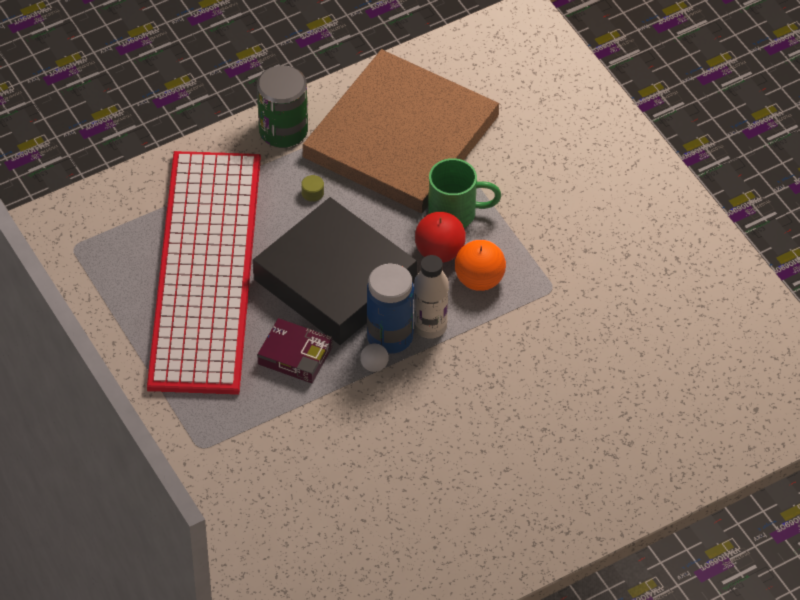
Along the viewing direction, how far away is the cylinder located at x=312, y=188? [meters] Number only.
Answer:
4.41
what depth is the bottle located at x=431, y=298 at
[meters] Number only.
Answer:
4.20
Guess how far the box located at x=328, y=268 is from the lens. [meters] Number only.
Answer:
4.29
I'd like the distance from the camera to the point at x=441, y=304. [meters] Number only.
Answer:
4.22
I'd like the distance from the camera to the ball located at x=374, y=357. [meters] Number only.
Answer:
4.20
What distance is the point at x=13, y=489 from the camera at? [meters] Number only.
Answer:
4.34
